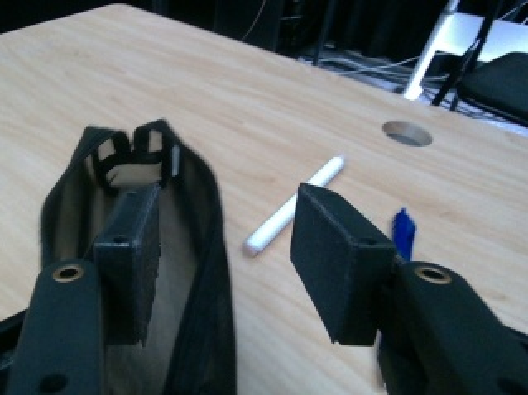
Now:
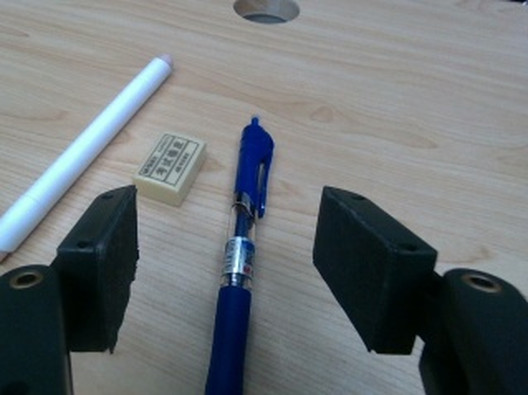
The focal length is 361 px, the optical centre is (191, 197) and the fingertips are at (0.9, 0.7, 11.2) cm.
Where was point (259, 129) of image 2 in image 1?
[405, 216]
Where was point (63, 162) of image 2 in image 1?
[286, 209]
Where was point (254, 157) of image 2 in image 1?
[404, 233]
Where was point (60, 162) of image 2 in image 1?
[284, 209]
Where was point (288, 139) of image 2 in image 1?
[423, 227]
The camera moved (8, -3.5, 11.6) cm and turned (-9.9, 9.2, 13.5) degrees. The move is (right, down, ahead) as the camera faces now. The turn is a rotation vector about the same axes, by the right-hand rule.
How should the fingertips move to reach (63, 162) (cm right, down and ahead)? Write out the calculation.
Match in image 1: (286, 209)
Lens distortion: small
Corrected for the turn = (286, 209) rotated by (9.9, -9.2, -13.5) degrees = (220, 132)
Parallax in x = 220 - 63 = 157 px
Pixels from centre = 220 - 191 = 29 px
Depth = (focal length * move right - pixels from centre * move ahead) / parallax = (361 * 8 - 29 * 11.6) / 157 = (2888 - 336.4) / 157 = 2551.6 / 157 = 16.3 cm
Right of the camera = (x - centre x) * depth / focal length = (63 - 191) * 16.3 / 361 = -5.8 cm
Down from the camera = (y - centre y) * depth / focal length = (162 - 197) * 16.3 / 361 = -1.6 cm
From the fingertips = (right, down, depth) - fingertips = (-5.8, -1.6, 16.3) - (0.9, 0.7, 11.2) = (-6.7, -2.3, 5.1) cm
Between the fingers? no
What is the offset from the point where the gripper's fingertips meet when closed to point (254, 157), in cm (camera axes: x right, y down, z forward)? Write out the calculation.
Match in image 1: (404, 233)
Lens distortion: small
Corrected for the turn = (404, 233) rotated by (9.9, -9.2, -13.5) degrees = (329, 130)
Parallax in x = 329 - 254 = 75 px
Pixels from centre = 329 - 191 = 138 px
Depth = (focal length * move right - pixels from centre * move ahead) / parallax = (361 * 8 - 138 * 11.6) / 75 = (2888 - 1600.8) / 75 = 1287.2 / 75 = 17.2 cm
Right of the camera = (x - centre x) * depth / focal length = (254 - 191) * 17.2 / 361 = 3.0 cm
Down from the camera = (y - centre y) * depth / focal length = (157 - 197) * 17.2 / 361 = -1.9 cm
From the fingertips = (right, down, depth) - fingertips = (3.0, -1.9, 17.2) - (0.9, 0.7, 11.2) = (2.1, -2.6, 6.0) cm
Between the fingers? no
